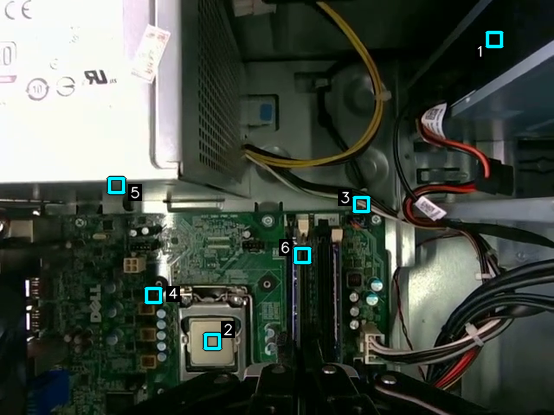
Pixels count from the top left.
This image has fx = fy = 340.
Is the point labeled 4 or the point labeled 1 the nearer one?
Looking at the point labeled 4 and the point labeled 1, what sits nearer the lens is the point labeled 1.
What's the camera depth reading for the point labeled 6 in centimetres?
The camera's distance to the point labeled 6 comes out to 23.1 cm.
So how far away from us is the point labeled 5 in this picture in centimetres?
Seen from the camera, the point labeled 5 lies at a depth of 10.9 cm.
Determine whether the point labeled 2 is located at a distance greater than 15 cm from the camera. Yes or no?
yes
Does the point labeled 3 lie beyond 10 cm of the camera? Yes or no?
yes
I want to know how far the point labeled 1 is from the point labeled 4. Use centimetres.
From the point labeled 1 to the point labeled 4 it is 23.6 cm.
